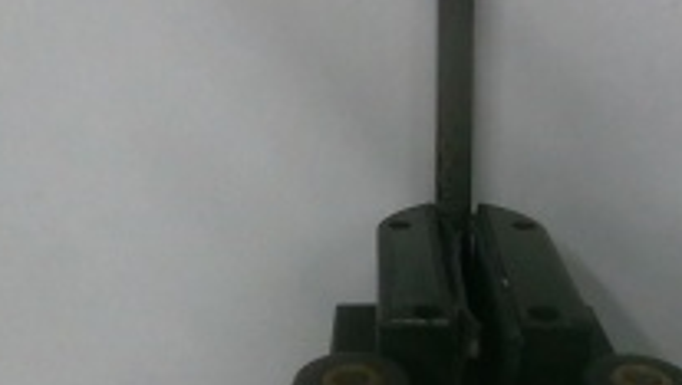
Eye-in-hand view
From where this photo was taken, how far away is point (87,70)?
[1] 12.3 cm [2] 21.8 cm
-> 1
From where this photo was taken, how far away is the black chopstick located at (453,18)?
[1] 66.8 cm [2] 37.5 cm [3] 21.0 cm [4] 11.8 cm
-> 4
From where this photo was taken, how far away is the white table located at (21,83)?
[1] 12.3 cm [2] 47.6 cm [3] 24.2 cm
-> 1
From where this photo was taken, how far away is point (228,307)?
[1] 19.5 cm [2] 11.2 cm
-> 2
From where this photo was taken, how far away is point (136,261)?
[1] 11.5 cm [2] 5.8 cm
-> 1
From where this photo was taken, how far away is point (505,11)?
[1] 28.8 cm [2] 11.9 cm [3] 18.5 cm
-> 2
